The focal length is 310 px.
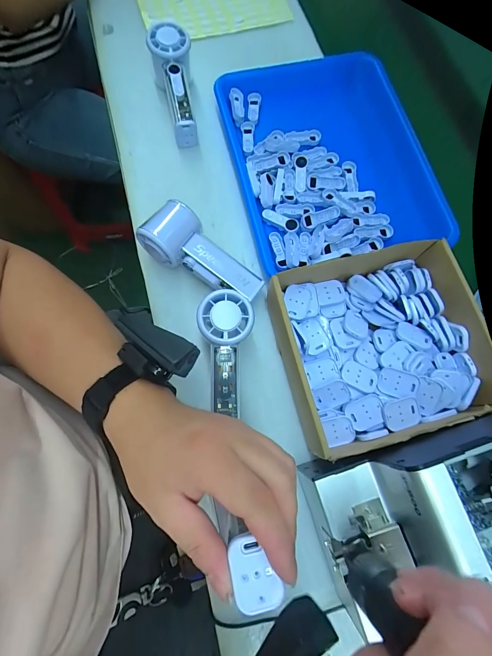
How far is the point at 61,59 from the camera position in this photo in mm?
669

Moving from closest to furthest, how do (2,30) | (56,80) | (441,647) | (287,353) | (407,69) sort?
(441,647)
(287,353)
(2,30)
(56,80)
(407,69)

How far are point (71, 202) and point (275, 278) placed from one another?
1040mm

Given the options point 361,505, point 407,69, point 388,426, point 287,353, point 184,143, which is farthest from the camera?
point 407,69

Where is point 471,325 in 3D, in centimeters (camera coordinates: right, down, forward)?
(23.9, -0.2, 33.4)

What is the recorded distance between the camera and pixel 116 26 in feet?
1.629

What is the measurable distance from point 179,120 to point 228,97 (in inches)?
3.88

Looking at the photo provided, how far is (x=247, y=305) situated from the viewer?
324mm

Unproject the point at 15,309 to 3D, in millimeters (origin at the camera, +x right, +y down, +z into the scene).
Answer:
(-215, -17, 293)

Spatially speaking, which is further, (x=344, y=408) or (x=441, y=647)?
(x=344, y=408)

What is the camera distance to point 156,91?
49.8cm

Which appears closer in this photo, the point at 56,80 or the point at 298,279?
the point at 298,279

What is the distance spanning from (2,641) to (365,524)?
25.9 cm

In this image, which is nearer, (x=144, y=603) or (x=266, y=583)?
(x=266, y=583)

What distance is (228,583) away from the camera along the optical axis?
6.98 inches

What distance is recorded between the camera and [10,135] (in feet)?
2.192

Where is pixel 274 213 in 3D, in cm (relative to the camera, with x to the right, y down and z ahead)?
(3.6, -14.7, 40.3)

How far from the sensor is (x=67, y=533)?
25.7 cm

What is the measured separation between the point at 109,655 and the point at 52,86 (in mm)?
960

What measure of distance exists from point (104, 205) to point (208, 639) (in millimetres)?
1123

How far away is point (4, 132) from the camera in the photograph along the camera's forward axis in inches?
26.25

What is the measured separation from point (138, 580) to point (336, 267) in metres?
0.429

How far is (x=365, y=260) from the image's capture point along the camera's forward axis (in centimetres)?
35.0
